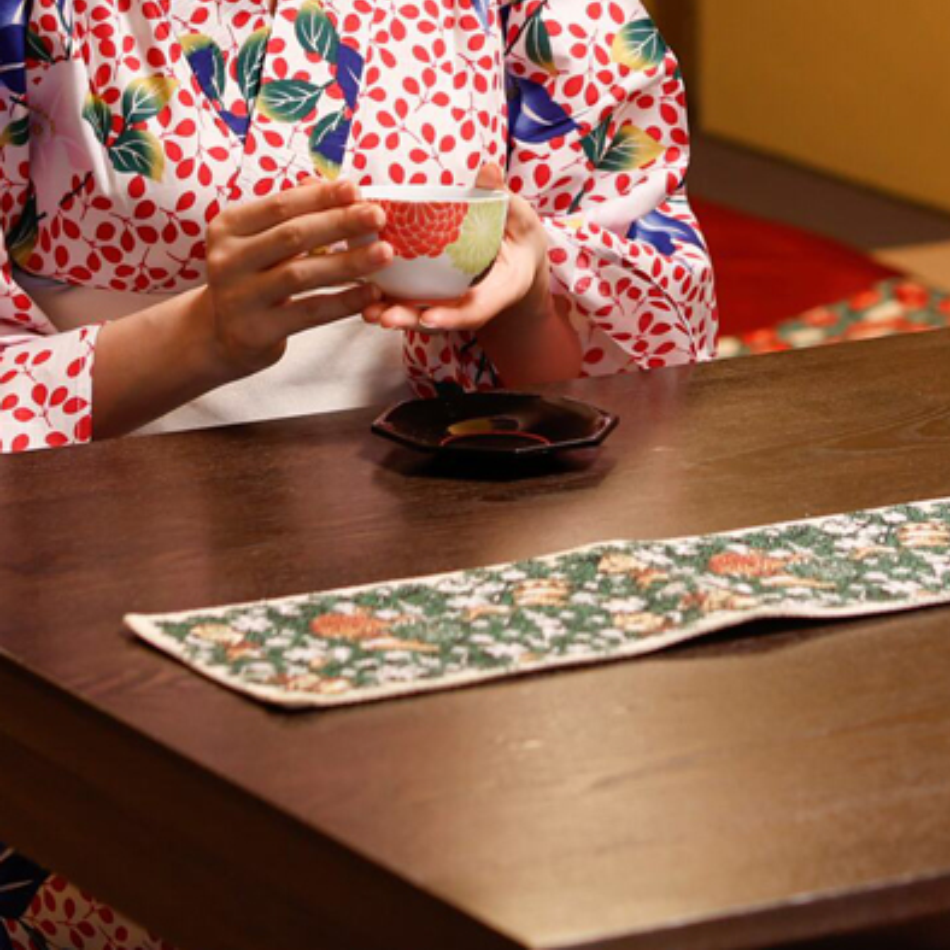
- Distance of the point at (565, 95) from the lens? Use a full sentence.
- The depth at the point at (565, 95) is 2.30 m.
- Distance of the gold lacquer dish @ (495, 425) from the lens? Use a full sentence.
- The depth at the gold lacquer dish @ (495, 425) is 2.01 m.
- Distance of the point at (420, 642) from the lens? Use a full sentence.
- The depth at the point at (420, 642) is 1.78 m.
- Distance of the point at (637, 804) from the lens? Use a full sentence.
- The depth at the point at (637, 804) is 1.66 m.
